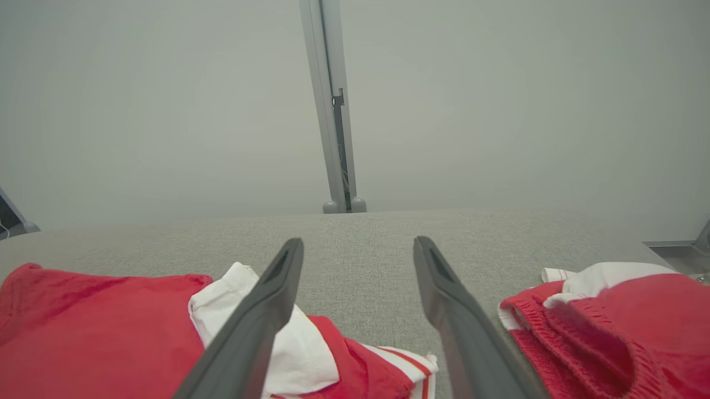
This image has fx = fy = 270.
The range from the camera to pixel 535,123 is 58.1 cm.
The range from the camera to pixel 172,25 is 52.4 cm.
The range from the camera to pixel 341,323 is 22.7 cm.
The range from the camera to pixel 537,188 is 65.9 cm.
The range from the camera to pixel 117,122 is 63.3 cm.
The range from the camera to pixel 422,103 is 57.9 cm.
